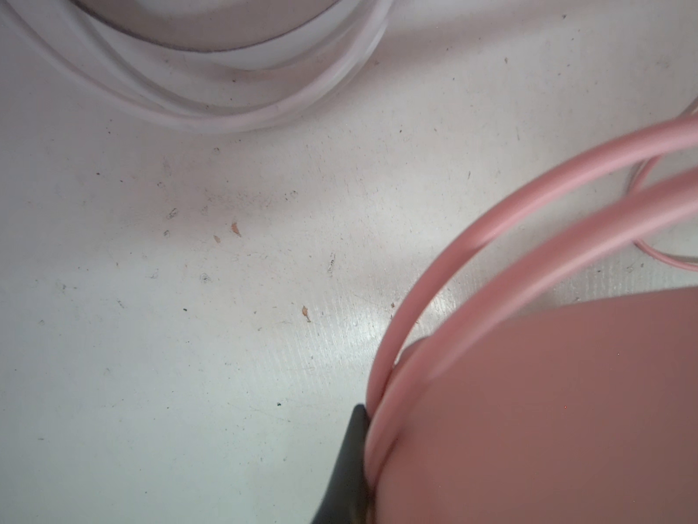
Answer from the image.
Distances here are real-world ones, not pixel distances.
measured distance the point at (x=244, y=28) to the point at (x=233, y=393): 20 cm.
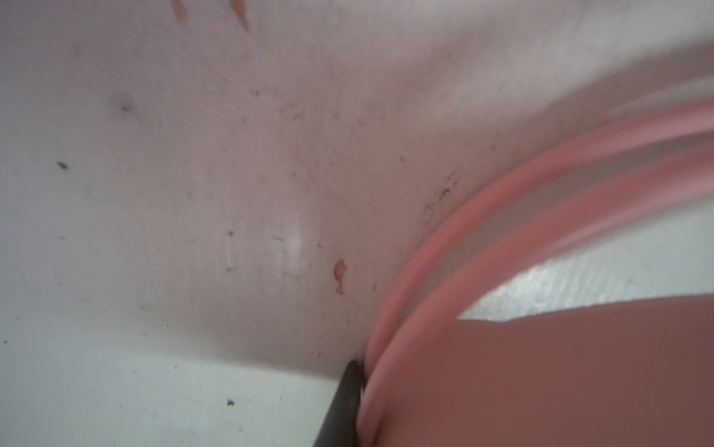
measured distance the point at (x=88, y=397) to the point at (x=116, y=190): 8 cm.
